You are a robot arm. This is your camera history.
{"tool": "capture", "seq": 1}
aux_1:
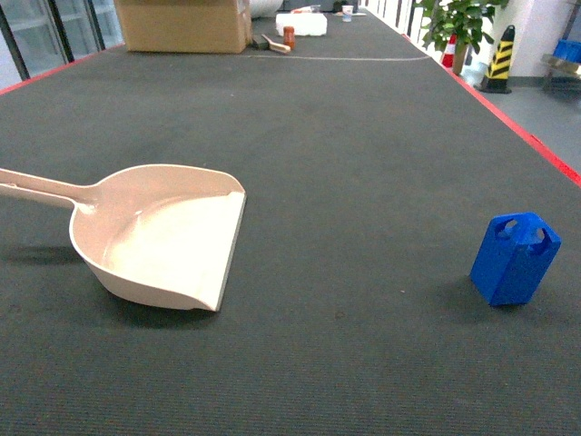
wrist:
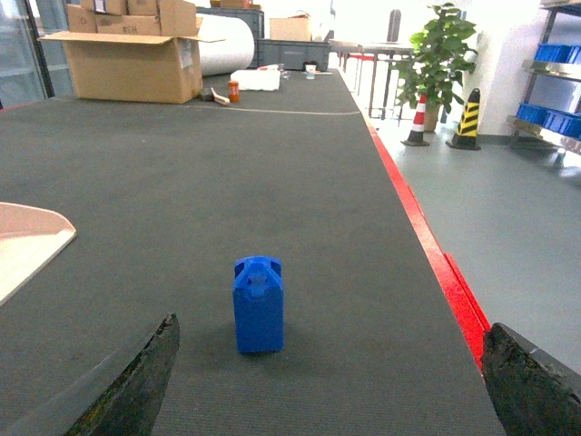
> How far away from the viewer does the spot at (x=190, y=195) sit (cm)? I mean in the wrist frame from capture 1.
71.4
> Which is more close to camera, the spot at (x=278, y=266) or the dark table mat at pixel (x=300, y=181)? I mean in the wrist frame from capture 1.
spot at (x=278, y=266)
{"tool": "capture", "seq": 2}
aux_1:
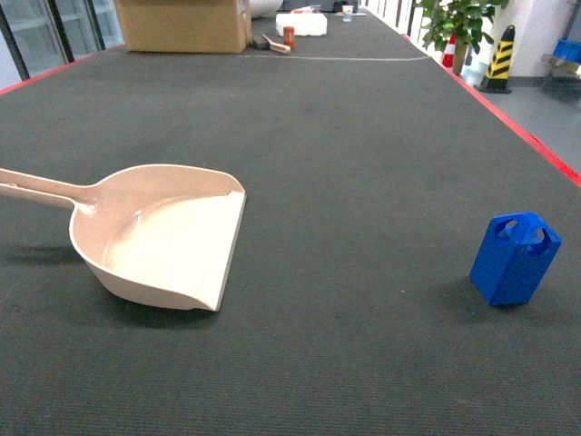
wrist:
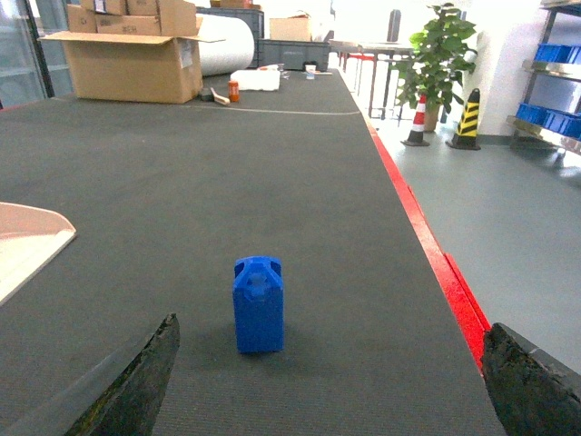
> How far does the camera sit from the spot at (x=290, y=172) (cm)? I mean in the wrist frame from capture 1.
85.3
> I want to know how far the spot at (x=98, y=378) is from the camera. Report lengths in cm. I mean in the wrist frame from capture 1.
6.8
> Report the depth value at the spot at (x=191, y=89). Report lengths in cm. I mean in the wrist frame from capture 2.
159.6
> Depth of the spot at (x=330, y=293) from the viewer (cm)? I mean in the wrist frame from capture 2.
45.1
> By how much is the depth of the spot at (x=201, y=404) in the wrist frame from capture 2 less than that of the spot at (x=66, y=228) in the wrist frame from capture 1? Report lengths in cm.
24.3
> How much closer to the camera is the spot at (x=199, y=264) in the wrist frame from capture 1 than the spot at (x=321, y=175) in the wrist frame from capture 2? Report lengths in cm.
34.4
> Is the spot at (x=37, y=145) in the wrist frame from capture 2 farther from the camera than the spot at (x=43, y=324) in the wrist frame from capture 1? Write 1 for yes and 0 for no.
1
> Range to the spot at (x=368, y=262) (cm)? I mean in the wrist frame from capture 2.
52.2
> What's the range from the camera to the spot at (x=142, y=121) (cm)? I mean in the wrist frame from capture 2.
120.7
